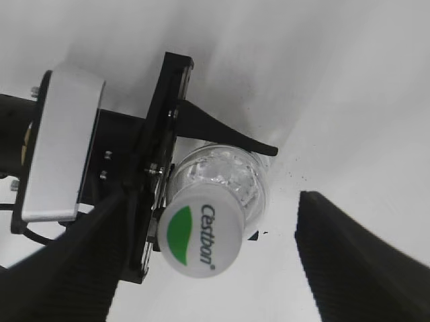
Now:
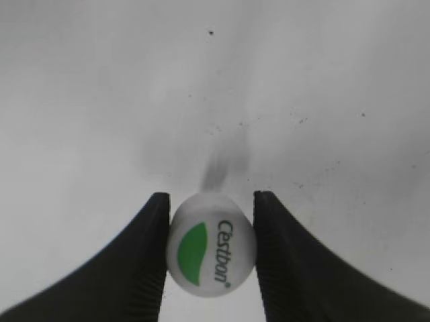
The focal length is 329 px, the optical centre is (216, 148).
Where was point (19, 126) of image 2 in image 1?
[403, 200]
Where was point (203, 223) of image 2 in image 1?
moved
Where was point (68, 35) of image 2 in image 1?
out of view
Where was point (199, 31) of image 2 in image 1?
out of view
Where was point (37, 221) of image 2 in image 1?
[395, 243]
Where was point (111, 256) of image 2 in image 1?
on the gripper
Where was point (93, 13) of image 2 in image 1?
out of view
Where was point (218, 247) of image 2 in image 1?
moved
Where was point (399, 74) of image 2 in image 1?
out of view
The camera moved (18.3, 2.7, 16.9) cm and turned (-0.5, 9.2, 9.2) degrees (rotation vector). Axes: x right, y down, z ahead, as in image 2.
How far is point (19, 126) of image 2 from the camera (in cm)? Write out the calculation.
In image 1: (403, 200)
Lens distortion: small
With the camera's turn undone = (403, 200) rotated by (0.5, -9.2, -9.2) degrees = (344, 169)
Shift in x = 344 - 19 = 325 px
Pixels from centre = 344 - 216 = 128 px
Depth = (focal length * move right - pixels from centre * move ahead) / shift = (329 * 18.3 - 128 * 16.9) / 325 = (6020.7 - 2163.2) / 325 = 3857.5 / 325 = 11.9 cm
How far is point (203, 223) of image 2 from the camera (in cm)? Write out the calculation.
In image 1: it moved, so can't triangulate
Depth by eye: about 10.0 cm
